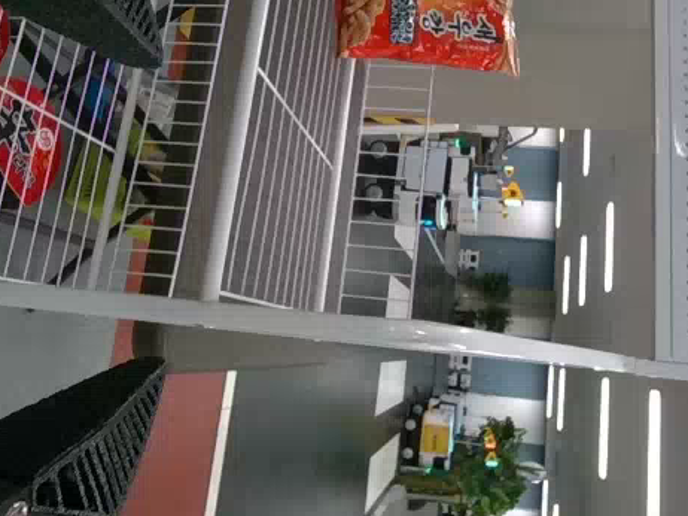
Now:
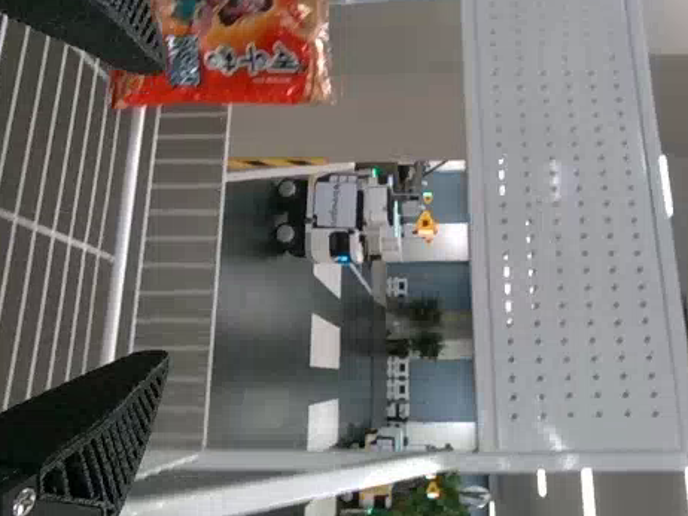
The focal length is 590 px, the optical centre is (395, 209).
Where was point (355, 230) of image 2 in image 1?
[442, 195]
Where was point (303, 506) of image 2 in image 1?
[368, 457]
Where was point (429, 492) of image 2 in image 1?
[488, 461]
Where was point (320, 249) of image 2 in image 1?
[407, 212]
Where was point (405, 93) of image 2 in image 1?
[524, 57]
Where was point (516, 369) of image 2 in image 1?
out of view
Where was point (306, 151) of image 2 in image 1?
[414, 110]
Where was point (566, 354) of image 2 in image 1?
out of view
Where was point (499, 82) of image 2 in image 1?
out of view
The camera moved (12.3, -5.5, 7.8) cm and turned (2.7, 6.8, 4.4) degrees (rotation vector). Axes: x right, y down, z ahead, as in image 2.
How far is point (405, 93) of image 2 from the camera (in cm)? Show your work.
In image 1: (524, 57)
Lens distortion: small
With the camera's turn undone = (524, 57) rotated by (-2.7, -6.8, -4.4) degrees = (441, 82)
Shift in x = 441 - 405 = 36 px
Pixels from centre = 441 - 395 = 46 px
Depth = (focal length * move right - pixels from centre * move ahead) / shift = (590 * 12.3 - 46 * 7.8) / 36 = (7257 - 358.8) / 36 = 6898.2 / 36 = 191.6 cm
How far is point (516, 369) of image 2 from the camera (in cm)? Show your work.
In image 1: out of view, so can't triangulate
Depth: about 52.6 cm
